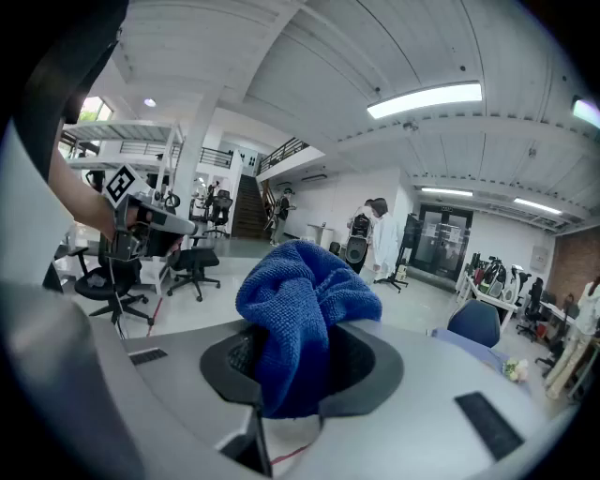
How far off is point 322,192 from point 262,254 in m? 3.40
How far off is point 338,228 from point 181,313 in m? 4.24
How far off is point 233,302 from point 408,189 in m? 4.86
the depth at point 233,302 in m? 1.66
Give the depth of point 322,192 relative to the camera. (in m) 5.11
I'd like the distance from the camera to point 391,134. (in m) 1.84
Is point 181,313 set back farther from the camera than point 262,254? no
